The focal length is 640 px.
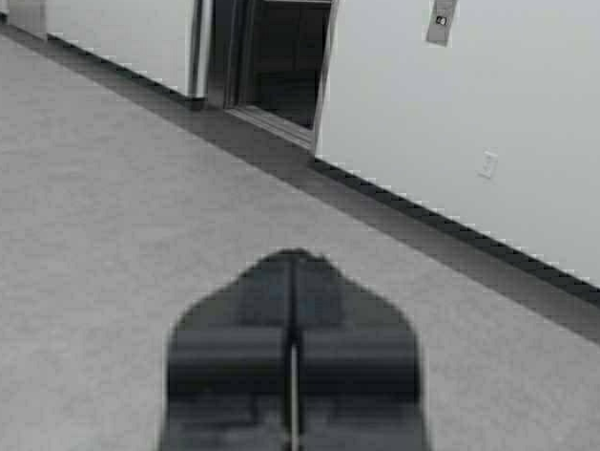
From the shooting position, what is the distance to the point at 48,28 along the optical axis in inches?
210.17

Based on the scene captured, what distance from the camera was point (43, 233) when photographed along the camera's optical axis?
246.5 cm

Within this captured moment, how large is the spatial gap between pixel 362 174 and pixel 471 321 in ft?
4.059

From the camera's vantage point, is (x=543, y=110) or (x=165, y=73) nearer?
(x=543, y=110)

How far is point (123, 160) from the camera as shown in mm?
3268

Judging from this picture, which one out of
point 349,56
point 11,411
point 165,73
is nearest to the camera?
point 11,411

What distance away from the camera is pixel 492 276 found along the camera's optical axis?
2.720 m

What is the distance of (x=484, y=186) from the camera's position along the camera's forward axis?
9.494ft

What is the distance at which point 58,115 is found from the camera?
3733mm

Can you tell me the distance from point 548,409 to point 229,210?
5.211ft

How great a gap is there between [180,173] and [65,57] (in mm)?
2313

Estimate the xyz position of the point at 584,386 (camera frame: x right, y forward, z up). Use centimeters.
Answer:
(94.6, 209.2, -53.6)

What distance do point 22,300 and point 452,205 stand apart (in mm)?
1929

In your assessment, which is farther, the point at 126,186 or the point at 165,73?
the point at 165,73

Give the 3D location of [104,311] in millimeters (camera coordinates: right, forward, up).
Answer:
(-642, 2071, -281)

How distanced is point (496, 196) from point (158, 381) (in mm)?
1766

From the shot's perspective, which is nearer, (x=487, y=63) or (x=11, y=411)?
(x=11, y=411)

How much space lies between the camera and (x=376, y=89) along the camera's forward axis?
320.6 cm

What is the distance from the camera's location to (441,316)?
2.352 metres

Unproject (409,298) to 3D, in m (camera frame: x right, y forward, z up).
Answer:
(0.424, 2.441, -0.282)

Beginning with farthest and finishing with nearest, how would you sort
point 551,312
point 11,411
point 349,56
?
point 349,56, point 551,312, point 11,411

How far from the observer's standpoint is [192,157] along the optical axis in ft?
11.307

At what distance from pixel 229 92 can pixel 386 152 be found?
5.146 ft
